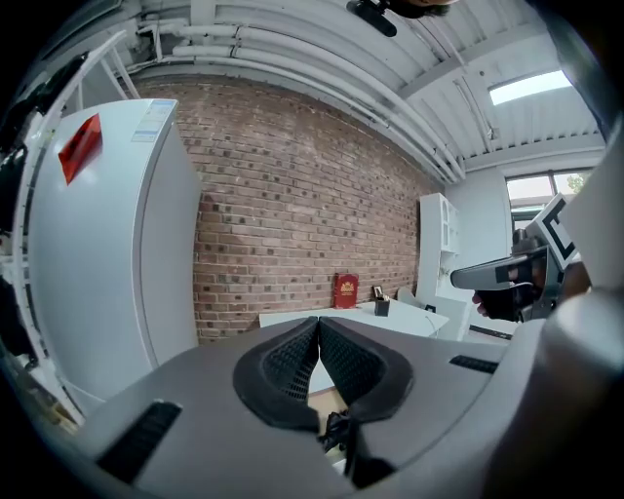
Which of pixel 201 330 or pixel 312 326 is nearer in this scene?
pixel 312 326

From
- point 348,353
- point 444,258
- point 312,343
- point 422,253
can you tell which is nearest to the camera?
point 348,353

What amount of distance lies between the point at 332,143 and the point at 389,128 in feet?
2.467

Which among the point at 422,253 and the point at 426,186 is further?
the point at 426,186

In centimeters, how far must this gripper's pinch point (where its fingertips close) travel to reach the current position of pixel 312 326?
1.6

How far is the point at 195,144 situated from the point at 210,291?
0.890 m

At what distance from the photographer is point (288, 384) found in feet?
0.226

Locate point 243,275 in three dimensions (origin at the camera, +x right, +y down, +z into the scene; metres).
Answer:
(-0.416, 0.160, 0.810)

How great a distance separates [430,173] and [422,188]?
22.24 inches

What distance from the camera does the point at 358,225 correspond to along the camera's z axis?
1179 mm

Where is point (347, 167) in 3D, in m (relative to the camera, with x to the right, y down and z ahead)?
(0.276, -0.674, 1.121)

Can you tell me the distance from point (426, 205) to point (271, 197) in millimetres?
1736

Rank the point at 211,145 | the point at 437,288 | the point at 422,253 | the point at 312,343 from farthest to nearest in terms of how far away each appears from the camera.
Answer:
the point at 422,253, the point at 437,288, the point at 211,145, the point at 312,343

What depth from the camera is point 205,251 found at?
71.3 cm

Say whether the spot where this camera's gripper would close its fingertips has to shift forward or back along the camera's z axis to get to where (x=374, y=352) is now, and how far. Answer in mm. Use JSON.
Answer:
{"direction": "back", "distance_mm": 50}

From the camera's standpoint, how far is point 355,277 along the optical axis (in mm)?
1078

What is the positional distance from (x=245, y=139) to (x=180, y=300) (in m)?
0.966

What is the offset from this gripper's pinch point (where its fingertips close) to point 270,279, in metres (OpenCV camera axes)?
(-0.278, 0.139, 0.773)

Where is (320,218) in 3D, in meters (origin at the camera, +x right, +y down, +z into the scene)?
(0.042, -0.207, 1.021)

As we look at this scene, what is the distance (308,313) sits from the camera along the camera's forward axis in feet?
3.104

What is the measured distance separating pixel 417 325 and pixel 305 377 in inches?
41.25

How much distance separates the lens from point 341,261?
1.113 m

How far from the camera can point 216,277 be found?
29.27 inches

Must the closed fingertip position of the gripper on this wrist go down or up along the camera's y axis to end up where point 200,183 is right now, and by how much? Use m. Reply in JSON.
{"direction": "up", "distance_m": 0.379}

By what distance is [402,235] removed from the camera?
1.471m

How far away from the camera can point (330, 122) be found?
3.416ft

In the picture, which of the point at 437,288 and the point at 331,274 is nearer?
the point at 331,274
